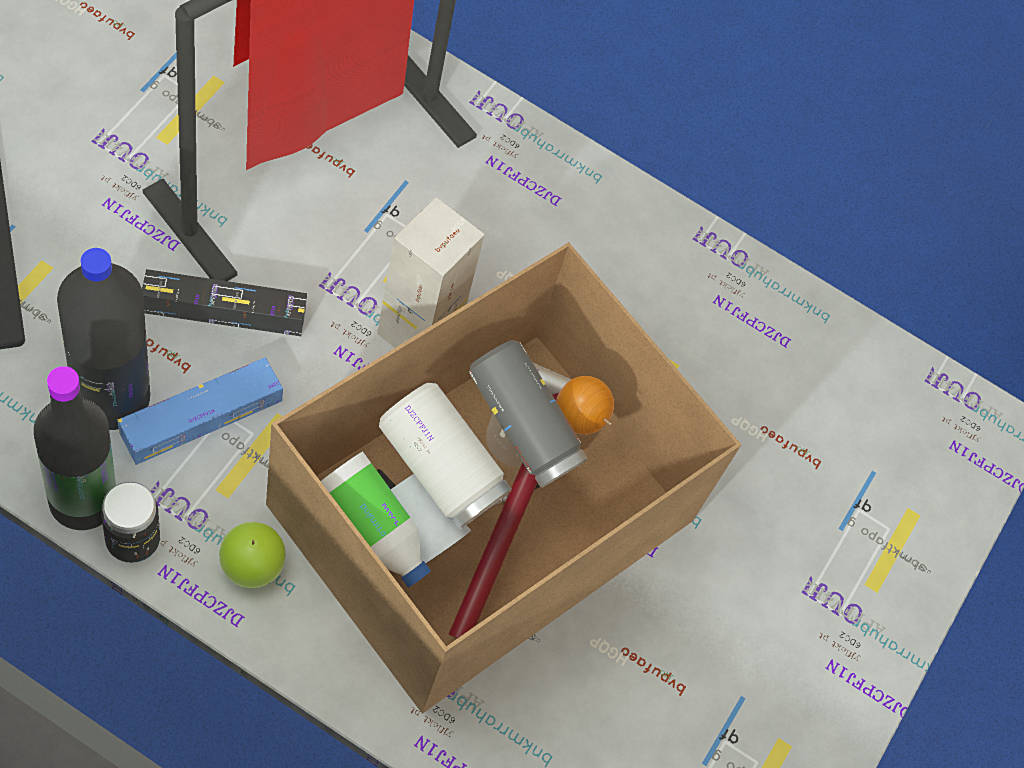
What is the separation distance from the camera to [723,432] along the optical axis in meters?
1.912

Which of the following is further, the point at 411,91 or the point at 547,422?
the point at 411,91

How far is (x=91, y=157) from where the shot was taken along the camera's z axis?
219.4 cm

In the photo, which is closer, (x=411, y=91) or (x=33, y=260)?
(x=33, y=260)

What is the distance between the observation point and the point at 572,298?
2.039 m

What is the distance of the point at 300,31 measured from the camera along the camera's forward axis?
192.9 centimetres

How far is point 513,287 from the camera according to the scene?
197.1 cm

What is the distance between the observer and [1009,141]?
3.488 meters

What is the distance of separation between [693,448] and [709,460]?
0.086 feet

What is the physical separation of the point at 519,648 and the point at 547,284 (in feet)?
1.363

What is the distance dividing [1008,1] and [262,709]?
2109 mm

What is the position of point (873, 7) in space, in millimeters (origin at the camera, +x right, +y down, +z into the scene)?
(731, -761, 3589)

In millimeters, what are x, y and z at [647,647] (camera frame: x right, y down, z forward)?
(154, 300, 2018)

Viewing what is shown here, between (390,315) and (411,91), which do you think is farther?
(411,91)

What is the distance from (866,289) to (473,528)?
1.461m

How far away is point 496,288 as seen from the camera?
6.372 ft

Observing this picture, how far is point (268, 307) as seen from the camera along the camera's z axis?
2.090 m
